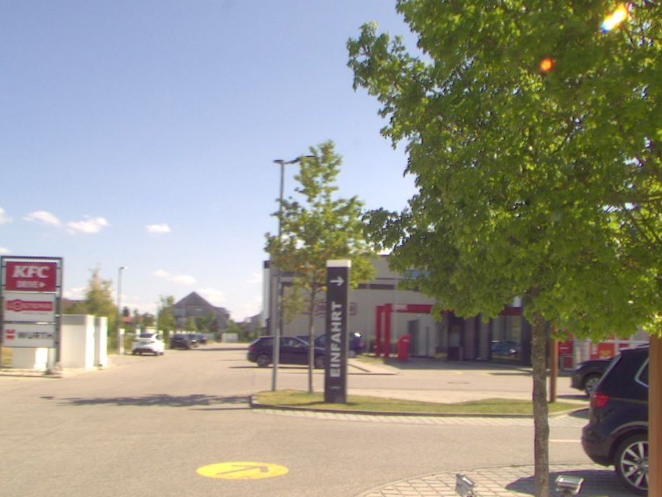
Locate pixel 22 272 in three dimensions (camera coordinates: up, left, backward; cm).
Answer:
(-88, 1199, -2682)

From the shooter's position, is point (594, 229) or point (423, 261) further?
point (423, 261)

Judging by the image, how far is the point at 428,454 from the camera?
937cm

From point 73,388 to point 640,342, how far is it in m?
19.5

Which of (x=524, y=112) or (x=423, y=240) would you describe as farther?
(x=423, y=240)

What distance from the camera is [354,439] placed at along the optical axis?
10667 millimetres

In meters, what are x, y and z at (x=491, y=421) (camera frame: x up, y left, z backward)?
(-3.23, -3.09, -13.63)

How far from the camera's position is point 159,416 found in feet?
43.5

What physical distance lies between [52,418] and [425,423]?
6936 millimetres

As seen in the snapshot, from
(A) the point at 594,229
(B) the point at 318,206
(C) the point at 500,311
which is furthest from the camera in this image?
(B) the point at 318,206

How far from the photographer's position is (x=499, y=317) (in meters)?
5.14

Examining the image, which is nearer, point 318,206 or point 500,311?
point 500,311

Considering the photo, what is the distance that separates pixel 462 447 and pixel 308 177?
29.3 ft

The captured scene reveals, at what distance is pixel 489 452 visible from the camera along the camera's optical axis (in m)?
9.86

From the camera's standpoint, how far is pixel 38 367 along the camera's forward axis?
2803 cm

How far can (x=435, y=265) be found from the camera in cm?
508

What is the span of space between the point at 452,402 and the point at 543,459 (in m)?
8.65

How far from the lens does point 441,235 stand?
5.14 metres

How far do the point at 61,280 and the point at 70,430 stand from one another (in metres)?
17.0

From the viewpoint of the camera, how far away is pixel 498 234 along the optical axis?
3428mm

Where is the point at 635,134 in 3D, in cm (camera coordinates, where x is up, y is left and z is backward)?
(44, -126, -307)

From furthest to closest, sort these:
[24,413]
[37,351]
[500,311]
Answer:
[37,351] → [24,413] → [500,311]

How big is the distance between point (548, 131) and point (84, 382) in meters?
22.2
